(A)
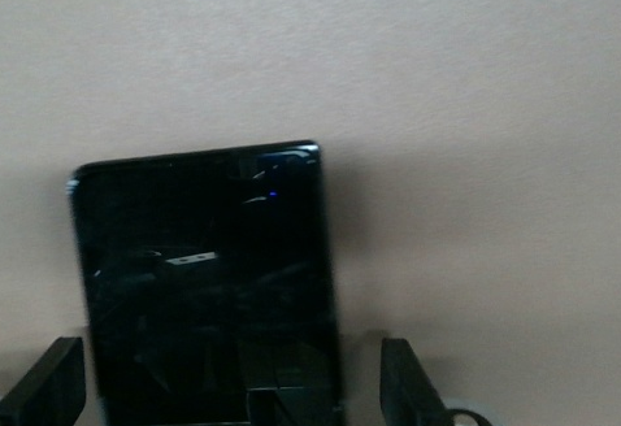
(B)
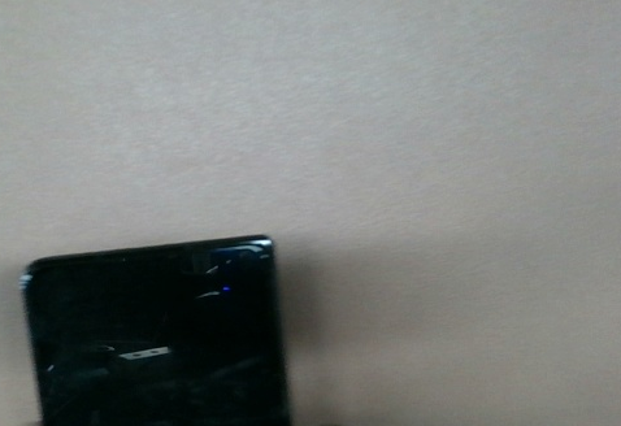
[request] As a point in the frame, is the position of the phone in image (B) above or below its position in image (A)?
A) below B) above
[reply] A) below
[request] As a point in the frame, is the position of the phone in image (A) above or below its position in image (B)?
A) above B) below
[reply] A) above
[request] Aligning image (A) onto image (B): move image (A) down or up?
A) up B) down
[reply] B) down
